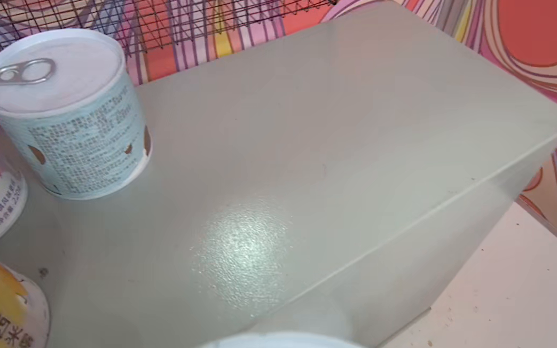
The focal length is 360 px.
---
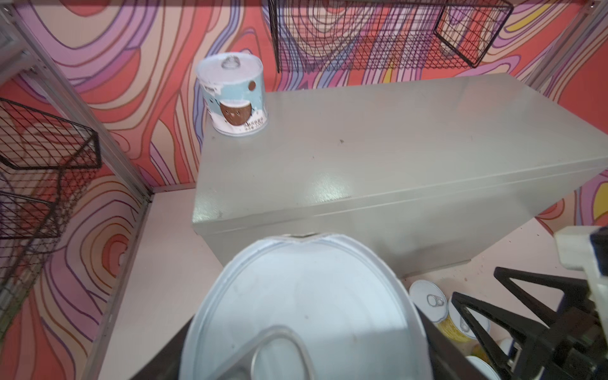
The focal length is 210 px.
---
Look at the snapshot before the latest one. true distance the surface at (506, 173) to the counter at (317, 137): 13.3 cm
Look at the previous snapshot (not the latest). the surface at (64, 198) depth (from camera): 22.3 cm
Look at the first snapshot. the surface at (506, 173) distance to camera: 24.9 cm
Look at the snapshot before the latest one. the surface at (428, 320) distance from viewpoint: 52.3 cm
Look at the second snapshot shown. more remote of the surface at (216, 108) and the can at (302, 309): the surface at (216, 108)
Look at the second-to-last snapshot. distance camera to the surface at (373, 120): 26.8 cm
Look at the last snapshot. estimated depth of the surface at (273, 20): 39.3 cm
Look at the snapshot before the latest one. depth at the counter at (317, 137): 25.7 cm
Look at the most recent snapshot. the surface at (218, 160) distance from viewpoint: 23.9 cm
